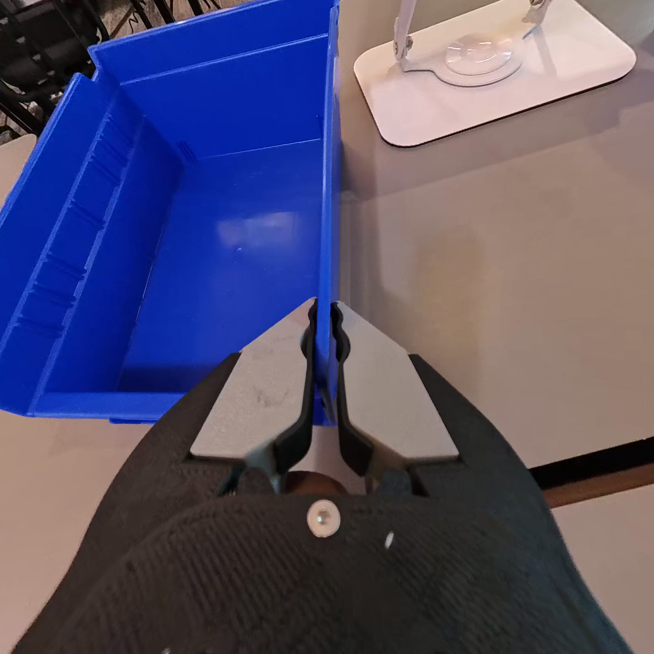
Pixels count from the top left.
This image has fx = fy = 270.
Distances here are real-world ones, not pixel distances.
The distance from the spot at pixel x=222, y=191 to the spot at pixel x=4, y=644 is 0.38 metres.
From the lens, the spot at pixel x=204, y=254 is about 0.26 metres away.
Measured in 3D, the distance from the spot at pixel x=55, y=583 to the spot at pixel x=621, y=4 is 0.69 metres.
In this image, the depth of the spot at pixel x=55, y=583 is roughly 0.19 metres.
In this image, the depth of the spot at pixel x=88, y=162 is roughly 0.22 metres.
